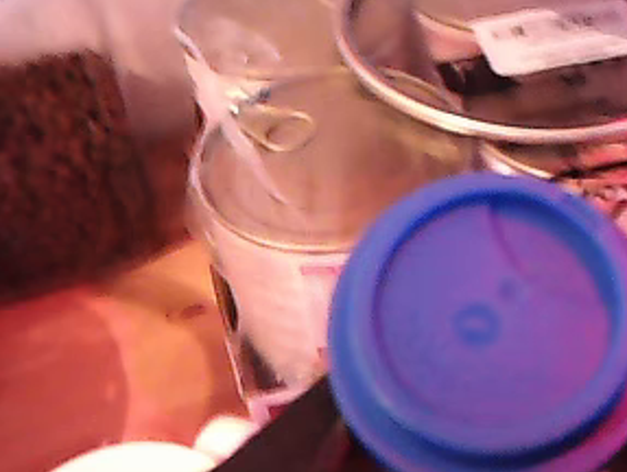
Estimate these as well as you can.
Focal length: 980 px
depth order the point at (223, 197) vs the point at (442, 199) - farther: the point at (223, 197)
the blue capsule at (494, 335) depth: 9.2 centimetres
farther item, the point at (267, 435) vs the point at (71, 403): the point at (71, 403)
estimated depth of the point at (22, 171): 45.7 centimetres
the point at (182, 40) depth from viewpoint: 42.8 centimetres
camera range to the point at (7, 313): 49.4 centimetres
straight-line distance the point at (223, 197) to the blue capsule at (494, 335): 27.1 centimetres
